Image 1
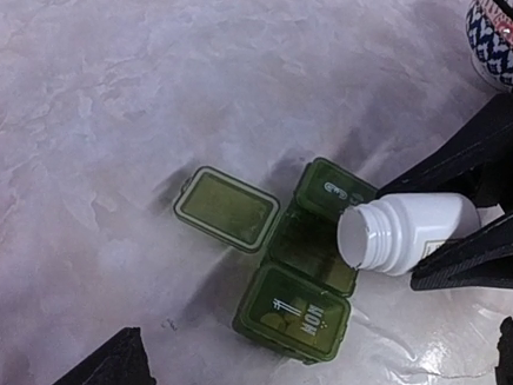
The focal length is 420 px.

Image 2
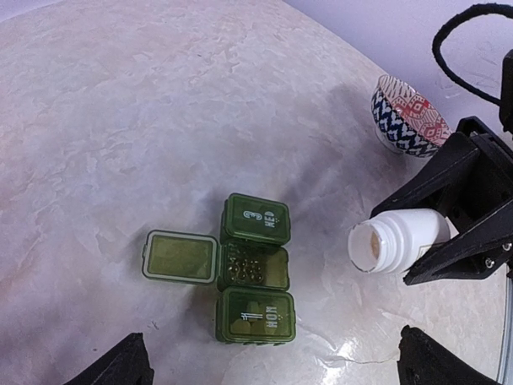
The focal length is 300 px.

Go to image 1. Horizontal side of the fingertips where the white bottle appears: right
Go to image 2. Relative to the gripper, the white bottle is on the right.
